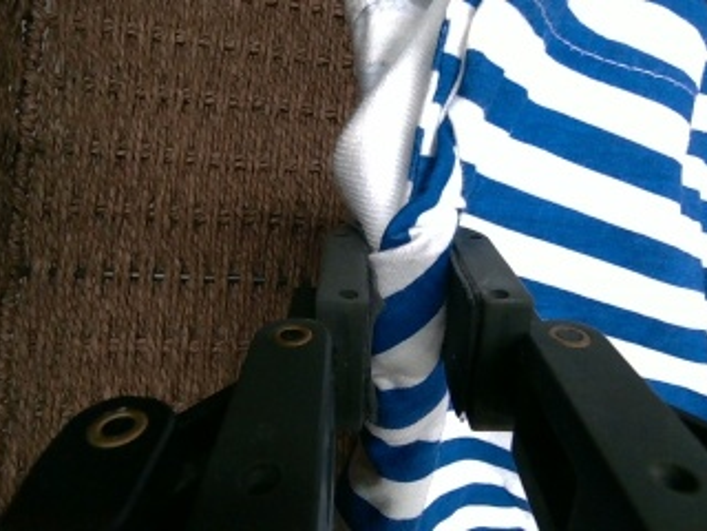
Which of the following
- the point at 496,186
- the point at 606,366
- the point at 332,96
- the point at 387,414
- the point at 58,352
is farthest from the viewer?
the point at 332,96

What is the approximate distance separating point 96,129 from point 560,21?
0.182m

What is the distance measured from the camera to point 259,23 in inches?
8.70

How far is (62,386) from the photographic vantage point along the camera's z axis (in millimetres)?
197

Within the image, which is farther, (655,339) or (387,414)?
(655,339)

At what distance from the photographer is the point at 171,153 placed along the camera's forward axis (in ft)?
0.693

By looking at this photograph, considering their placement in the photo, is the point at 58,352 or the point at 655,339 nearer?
the point at 655,339

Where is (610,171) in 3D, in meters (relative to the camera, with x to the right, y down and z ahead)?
(0.068, -0.025, 0.123)

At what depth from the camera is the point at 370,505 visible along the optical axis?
0.093 m

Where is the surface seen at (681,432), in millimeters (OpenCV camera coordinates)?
(38, 19, 54)

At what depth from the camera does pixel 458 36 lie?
96mm

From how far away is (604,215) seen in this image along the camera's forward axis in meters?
0.122

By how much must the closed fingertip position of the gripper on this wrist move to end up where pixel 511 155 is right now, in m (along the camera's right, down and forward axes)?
(0.024, -0.028, 0.003)

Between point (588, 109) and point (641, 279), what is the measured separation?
4.8 cm

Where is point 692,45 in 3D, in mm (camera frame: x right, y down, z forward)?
(97, -63, 132)

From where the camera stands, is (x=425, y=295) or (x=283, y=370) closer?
(x=283, y=370)

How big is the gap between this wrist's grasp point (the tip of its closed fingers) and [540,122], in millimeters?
50

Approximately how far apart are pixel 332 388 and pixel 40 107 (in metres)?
0.199

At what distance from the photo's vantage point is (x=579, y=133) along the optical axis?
0.121 meters

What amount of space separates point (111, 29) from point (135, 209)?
7.7cm

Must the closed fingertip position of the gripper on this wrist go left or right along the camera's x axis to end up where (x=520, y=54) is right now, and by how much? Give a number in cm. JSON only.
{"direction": "right", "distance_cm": 2.4}

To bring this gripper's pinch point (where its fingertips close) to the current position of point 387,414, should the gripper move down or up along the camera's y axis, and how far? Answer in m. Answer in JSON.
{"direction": "down", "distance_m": 0.025}

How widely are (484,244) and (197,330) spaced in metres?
0.151

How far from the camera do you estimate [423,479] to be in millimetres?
91

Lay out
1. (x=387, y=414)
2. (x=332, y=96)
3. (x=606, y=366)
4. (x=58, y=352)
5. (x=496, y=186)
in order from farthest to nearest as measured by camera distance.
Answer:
(x=332, y=96)
(x=58, y=352)
(x=496, y=186)
(x=387, y=414)
(x=606, y=366)

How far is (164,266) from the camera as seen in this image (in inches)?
8.22

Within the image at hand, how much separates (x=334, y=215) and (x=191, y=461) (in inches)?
6.53
